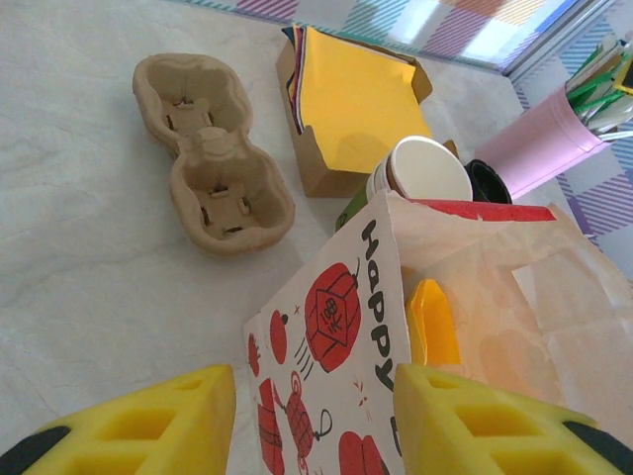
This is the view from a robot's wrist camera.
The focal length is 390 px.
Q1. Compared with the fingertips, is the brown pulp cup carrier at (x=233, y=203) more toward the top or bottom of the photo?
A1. Top.

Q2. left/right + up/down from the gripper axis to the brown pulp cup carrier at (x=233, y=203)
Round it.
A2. Left 8 centimeters, down 7 centimeters.

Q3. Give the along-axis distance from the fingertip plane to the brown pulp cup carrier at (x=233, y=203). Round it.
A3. 30 centimeters.

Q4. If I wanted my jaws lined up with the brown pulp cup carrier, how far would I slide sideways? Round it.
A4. Left 8 centimeters.

